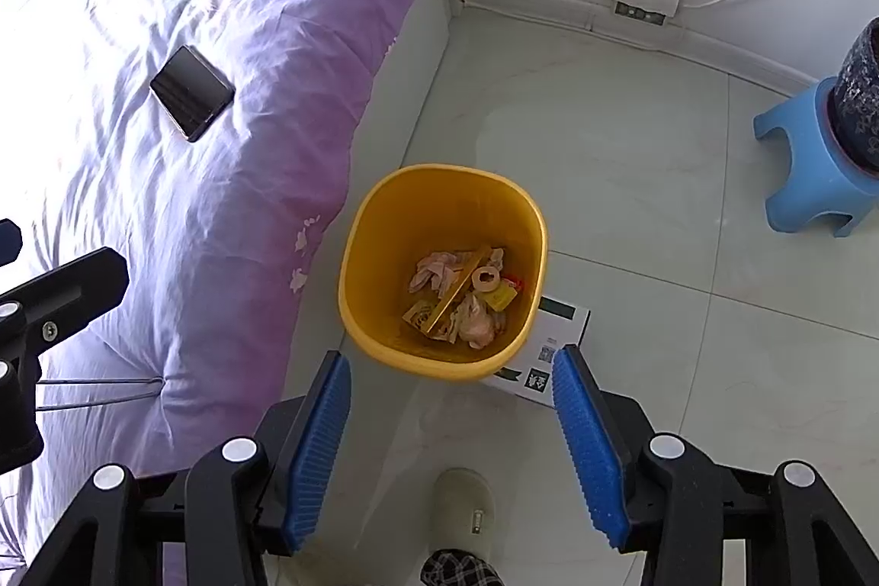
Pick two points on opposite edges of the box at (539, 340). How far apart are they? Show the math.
Physical size ≈ 15.4 cm
Opposite edges: (516, 394), (557, 300)
Apparent size = √((557 - 516)² + (394 - 300)²) = 103 px
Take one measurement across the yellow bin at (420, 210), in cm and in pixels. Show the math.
Physical size ≈ 22.9 cm
Opposite edges: (420, 375), (466, 168)
Apparent size = √((466 - 420)² + (375 - 168)²) = 212 px
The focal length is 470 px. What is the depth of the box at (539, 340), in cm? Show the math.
Distance from the camera = focal length · physical size / apparent size = 470 · 15.4 / 103 = 70.3 cm
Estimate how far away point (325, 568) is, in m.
0.71
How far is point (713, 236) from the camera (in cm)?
83.1
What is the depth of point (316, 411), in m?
0.09
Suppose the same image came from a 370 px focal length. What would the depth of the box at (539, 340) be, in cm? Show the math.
Distance from the camera = focal length · physical size / apparent size = 370 · 15.4 / 103 = 55.3 cm
